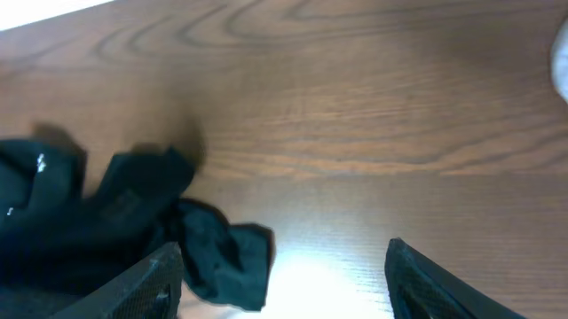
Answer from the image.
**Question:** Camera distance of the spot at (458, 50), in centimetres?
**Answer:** Approximately 35.5cm.

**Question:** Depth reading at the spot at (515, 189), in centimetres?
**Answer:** Approximately 32.2cm.

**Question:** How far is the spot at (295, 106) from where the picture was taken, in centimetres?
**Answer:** Approximately 41.7cm.

